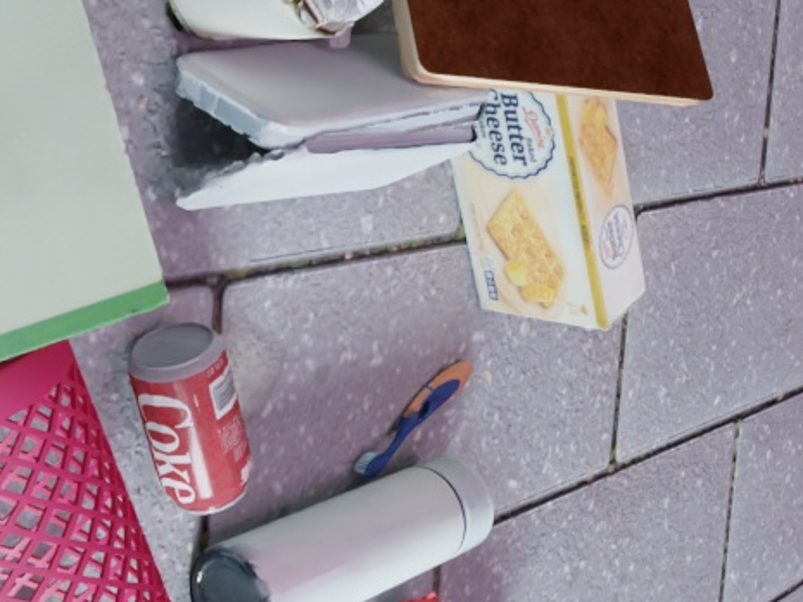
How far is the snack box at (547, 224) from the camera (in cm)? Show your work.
Edges: (547, 93), (547, 321)
Real size parallel to the image plane ≈ 15.4 cm
Size in the image = 321 − 93 = 228 px
Focal length ≈ 1580 px
Depth = focal length × real size ÷ size in the image = 1580 × 15.4 ÷ 228 = 106.7 cm
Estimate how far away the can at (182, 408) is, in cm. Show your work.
Edges: (168, 324), (216, 512)
Real size parallel to the image plane ≈ 10.6 cm
Size in the image = √((216 − 168)² + (512 − 324)²) = 194 px
Depth = focal length × real size ÷ size in the image = 1580 × 10.6 ÷ 194 = 86.3 cm
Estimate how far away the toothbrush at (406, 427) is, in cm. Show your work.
Edges: (469, 359), (357, 478)
Real size parallel to the image plane ≈ 11.0 cm
Size in the image = √((469 − 357)² + (478 − 359)²) = 163 px
Depth = focal length × real size ÷ size in the image = 1580 × 11.0 ÷ 163 = 106.6 cm
